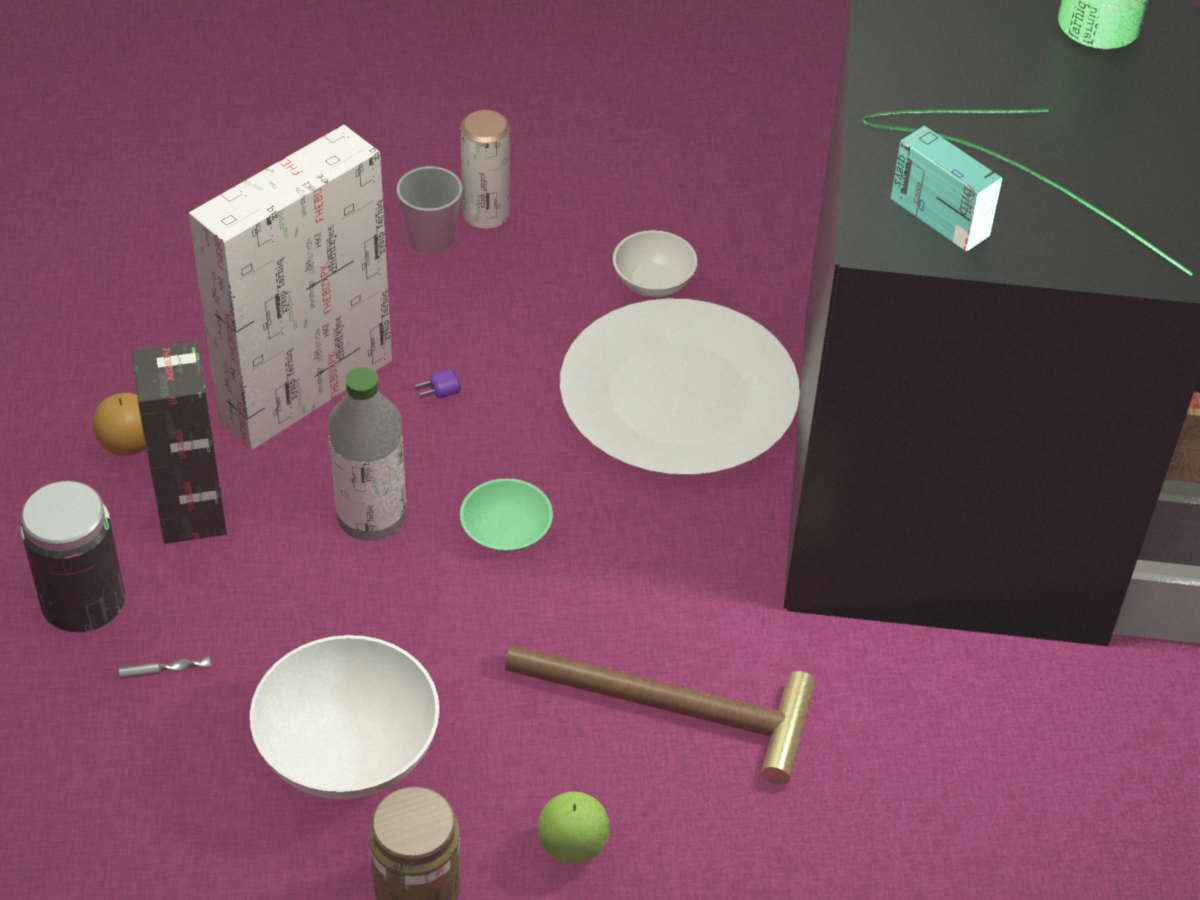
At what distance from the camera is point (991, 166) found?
1902mm

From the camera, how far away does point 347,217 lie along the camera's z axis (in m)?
2.169

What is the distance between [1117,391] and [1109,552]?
0.700ft

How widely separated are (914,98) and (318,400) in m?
0.713

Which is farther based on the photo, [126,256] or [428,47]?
[428,47]

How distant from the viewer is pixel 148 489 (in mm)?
2238

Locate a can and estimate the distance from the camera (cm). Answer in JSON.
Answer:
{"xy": [485, 169], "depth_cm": 243.0}

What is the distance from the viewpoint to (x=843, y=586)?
212.2 centimetres

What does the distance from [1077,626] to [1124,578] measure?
0.084 meters

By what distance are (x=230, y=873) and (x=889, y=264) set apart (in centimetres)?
77.4

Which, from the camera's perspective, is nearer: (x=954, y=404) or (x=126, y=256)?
(x=954, y=404)

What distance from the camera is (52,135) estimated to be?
2.584 m

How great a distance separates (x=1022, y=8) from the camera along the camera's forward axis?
6.717ft

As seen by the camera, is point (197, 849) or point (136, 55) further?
point (136, 55)

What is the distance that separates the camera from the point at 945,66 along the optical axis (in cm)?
198.9

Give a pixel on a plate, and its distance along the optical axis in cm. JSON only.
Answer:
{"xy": [679, 386], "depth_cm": 234.7}

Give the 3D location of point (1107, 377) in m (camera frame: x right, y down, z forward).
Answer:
(0.424, -0.061, 1.874)

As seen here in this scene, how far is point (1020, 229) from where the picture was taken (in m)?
1.851

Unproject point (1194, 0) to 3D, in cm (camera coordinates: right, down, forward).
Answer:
(74.8, -56.5, 281.7)
